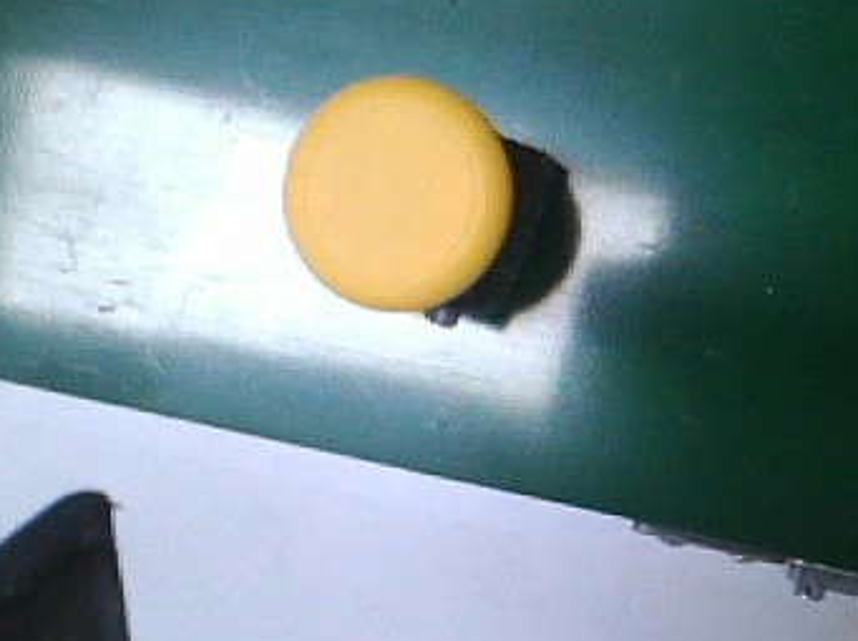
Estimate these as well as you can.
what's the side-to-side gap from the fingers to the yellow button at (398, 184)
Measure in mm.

25mm to the left

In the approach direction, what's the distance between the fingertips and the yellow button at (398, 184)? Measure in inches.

around 4in

